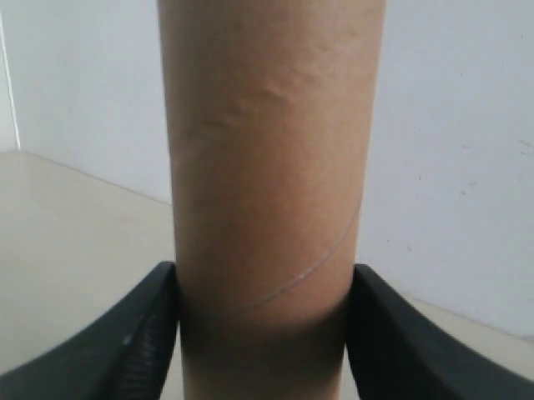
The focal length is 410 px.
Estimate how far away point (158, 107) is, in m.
0.515
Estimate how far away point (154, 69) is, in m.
0.499
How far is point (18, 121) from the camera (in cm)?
72.9
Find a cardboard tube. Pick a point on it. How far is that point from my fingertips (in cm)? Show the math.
Where the fingertips would meet: pixel (263, 292), depth ≈ 12.0 cm
Cardboard tube: pixel (269, 79), depth ≈ 7.9 cm
Ahead = object depth - fingertip depth = 7.9 - 12.0 = -4.1 cm
Right of the fingertips ≈ 0.1 cm
Down from the fingertips ≈ -5.2 cm
Straight-line distance = √(ahead² + right² + down²) = √((-4.1)² + 0.1² + (-5.2)²) = 6.6 cm
